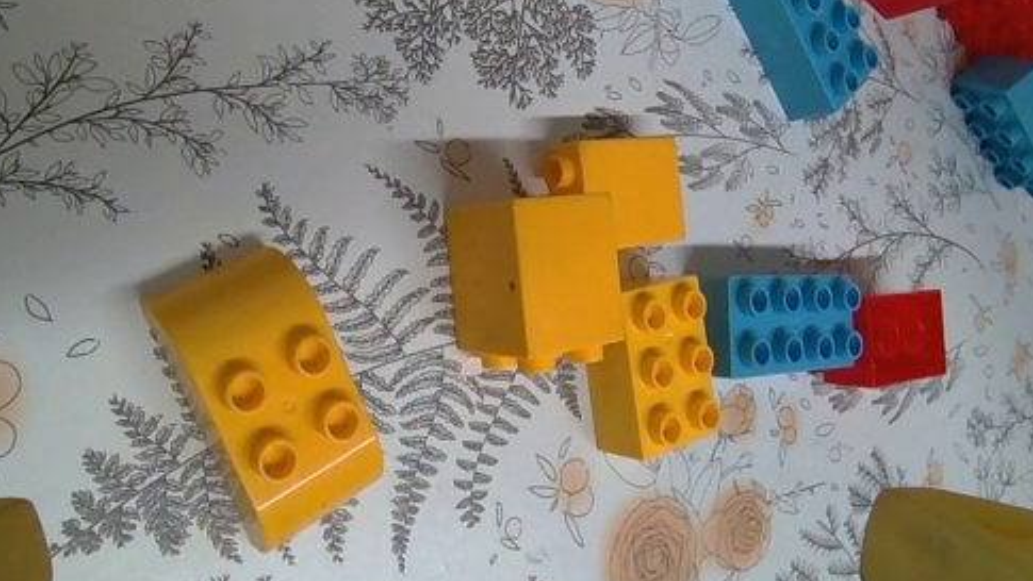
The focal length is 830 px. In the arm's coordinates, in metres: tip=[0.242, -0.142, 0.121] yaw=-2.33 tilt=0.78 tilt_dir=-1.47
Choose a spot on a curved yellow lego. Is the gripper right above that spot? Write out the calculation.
Curved yellow lego: pixel (267, 390)
Going straight down, the gripper lands at: (220, 439)
Error right in the image ≈ 0.009 m
Error up in the image ≈ 0.010 m
Image right, in the arm's axes = (cos(yaw), sin(yaw)) = (cos(-2.33), sin(-2.33)) = (-0.688, -0.725)
Image up, in the arm's axes = (-sin(yaw), cos(yaw)) = (0.725, -0.688)
Move = error right × image right + error up × image up = 0.009 × (-0.688, -0.725) + 0.010 × (0.725, -0.688) = (0.001, -0.013) m
Goal = tip + move = (0.242, -0.142) + (0.001, -0.013) = (0.243, -0.155) m
Distance to move = √(0.001² + (-0.013)²) = 0.013 m
Lined up (within 0.02 m)? 0.013 < 0.02, so yes
